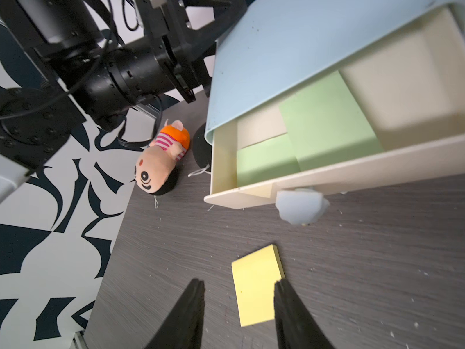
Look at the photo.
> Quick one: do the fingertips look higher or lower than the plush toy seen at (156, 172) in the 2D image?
In the 2D image, the fingertips appear lower than the plush toy seen at (156, 172).
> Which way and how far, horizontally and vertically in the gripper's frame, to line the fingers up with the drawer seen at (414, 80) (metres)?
The alignment correction needed for the drawer seen at (414, 80) in the end effector's frame is 0.123 meters to the right and 0.082 meters up.
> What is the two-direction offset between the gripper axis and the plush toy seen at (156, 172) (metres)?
You'd move 0.203 meters to the left and 0.108 meters down.
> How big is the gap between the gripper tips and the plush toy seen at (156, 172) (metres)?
The plush toy is 0.414 meters away.
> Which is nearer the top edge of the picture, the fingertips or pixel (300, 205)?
Pixel (300, 205) is closer to the top edge than the fingertips.
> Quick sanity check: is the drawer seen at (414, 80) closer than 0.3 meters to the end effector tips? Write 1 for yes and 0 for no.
1
